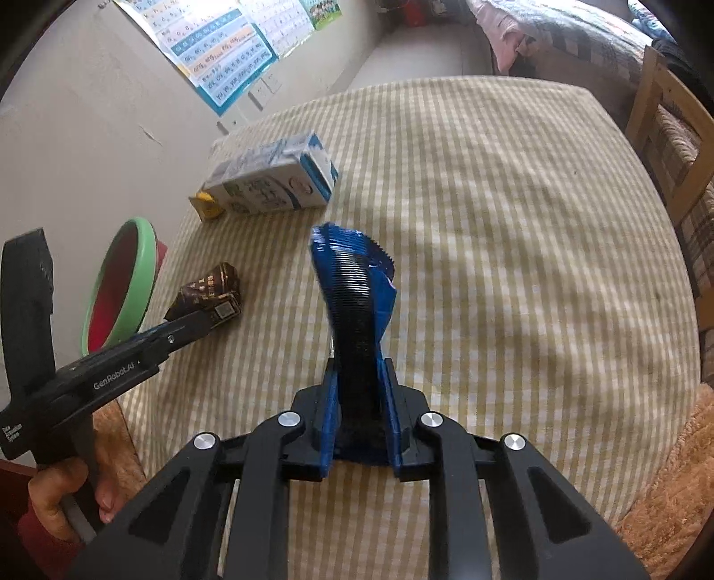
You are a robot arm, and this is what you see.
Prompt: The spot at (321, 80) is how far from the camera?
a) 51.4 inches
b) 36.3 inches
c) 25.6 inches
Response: b

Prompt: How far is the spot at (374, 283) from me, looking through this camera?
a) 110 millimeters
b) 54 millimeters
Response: a

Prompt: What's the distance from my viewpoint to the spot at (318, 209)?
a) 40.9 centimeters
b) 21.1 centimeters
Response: b

